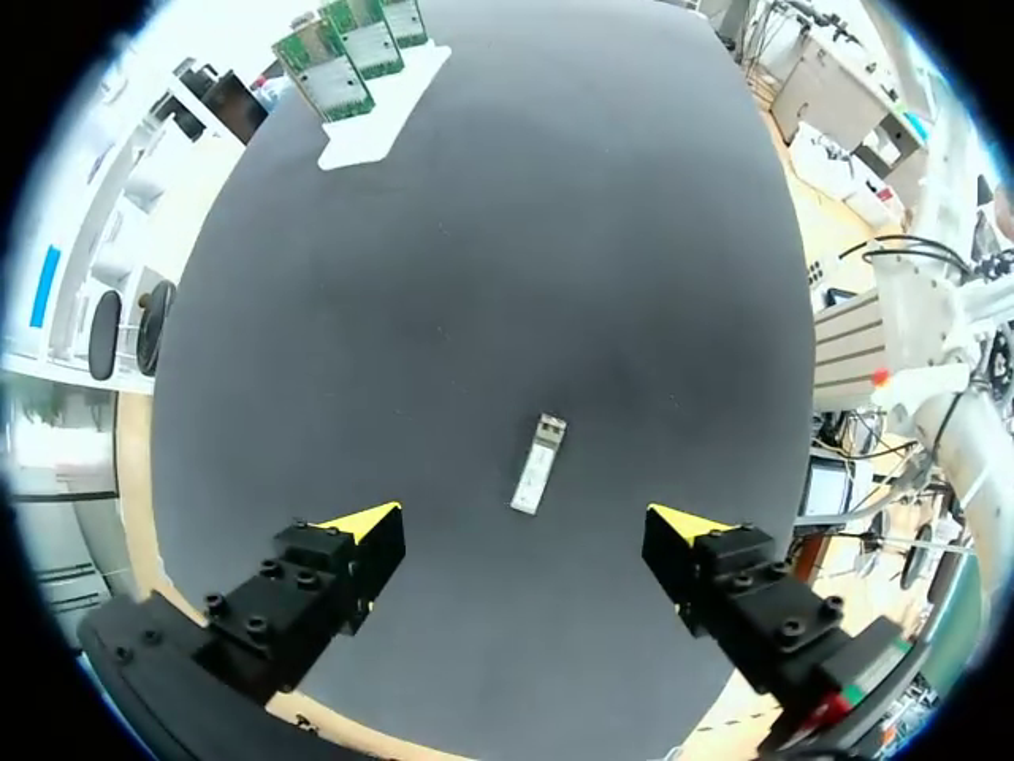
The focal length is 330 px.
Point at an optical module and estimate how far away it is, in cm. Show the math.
Location: (541, 463)
Edges: (522, 511), (555, 418)
Size in the image = sqrt((555 - 522)**2 + (511 - 418)**2) = 99 px
Real size ~ 5.7 cm
Depth = focal length * real size / size in the image = 330 * 5.7 / 99 = 19.0 cm
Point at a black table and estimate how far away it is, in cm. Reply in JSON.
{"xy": [476, 238], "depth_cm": 20.9}
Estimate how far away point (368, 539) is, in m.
0.08
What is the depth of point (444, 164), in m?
0.22
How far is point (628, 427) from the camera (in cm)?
18.8
